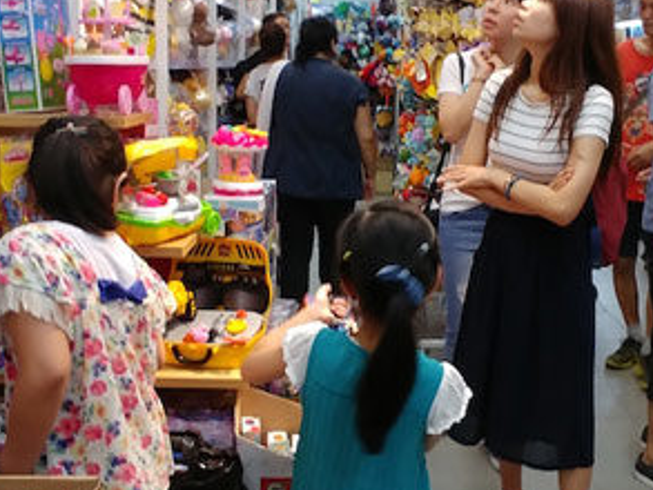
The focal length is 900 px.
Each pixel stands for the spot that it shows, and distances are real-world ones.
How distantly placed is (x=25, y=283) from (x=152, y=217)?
38.8 inches

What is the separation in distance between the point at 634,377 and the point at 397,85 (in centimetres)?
616

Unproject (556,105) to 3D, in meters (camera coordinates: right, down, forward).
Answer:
(0.63, -0.38, 2.43)

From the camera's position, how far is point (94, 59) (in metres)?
2.64

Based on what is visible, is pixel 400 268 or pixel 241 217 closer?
pixel 400 268

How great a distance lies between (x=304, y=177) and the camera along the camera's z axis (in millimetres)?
4627

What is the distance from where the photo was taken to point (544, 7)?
2362 mm

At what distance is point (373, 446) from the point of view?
1.66 meters

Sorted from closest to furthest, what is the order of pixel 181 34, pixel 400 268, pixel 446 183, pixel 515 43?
pixel 400 268 → pixel 446 183 → pixel 515 43 → pixel 181 34

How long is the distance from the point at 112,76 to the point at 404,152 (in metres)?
6.06

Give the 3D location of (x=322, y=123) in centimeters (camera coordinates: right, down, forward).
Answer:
(-2, -62, 453)

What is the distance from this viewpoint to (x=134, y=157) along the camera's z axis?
2.74m

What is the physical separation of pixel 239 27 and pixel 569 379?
562 centimetres

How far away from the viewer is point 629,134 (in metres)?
4.26

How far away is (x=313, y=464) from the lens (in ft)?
5.76

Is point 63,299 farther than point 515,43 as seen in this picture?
No

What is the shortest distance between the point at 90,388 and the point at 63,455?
150 mm

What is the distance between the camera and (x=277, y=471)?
8.79 feet

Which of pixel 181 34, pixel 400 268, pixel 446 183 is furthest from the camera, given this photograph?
pixel 181 34

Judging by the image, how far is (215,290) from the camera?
3154mm

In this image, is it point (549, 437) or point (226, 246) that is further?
point (226, 246)

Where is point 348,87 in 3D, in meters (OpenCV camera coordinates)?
(0.12, -0.80, 4.54)

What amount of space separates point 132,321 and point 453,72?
2128mm
